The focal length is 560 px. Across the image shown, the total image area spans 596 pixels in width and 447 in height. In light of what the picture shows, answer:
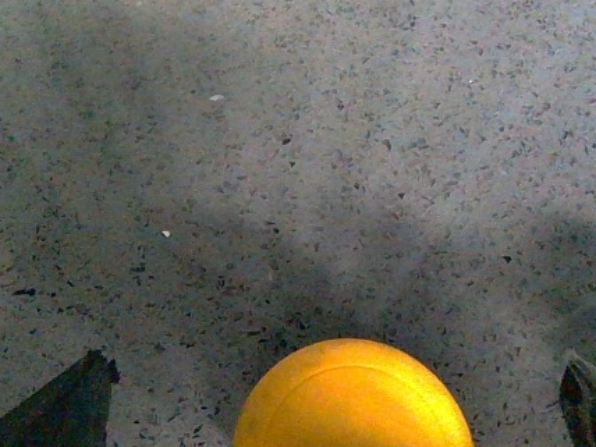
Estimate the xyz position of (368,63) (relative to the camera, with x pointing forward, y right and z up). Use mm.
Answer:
(213, 26, 60)

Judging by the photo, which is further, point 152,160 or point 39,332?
point 152,160

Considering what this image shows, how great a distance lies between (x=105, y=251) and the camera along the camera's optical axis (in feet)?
0.576

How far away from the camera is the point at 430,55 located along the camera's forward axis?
216 millimetres

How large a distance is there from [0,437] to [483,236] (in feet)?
0.490

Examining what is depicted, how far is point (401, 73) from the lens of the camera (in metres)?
0.211

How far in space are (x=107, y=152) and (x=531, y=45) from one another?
0.164 metres

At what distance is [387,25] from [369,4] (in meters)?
0.013

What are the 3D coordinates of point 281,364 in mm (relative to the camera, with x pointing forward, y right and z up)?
(95, -3, -24)

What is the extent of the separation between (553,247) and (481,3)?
0.354ft

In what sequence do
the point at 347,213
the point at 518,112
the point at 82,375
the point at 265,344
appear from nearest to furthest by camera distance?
the point at 82,375 < the point at 265,344 < the point at 347,213 < the point at 518,112

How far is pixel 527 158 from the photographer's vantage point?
0.195m

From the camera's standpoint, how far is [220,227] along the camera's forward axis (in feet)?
0.591

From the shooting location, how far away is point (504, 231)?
0.182 m

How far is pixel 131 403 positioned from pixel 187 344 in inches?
0.89

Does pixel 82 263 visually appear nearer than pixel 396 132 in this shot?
Yes

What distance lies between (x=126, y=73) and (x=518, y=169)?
5.74 inches

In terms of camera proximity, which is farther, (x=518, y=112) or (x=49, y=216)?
(x=518, y=112)

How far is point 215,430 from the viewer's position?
151 mm

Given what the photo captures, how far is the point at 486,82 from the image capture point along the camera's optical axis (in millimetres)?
210

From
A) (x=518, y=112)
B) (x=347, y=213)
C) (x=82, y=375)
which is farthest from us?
(x=518, y=112)

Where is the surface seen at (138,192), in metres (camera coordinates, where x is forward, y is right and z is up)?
(0.186, -0.054, 0.010)

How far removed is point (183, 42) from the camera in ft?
0.711
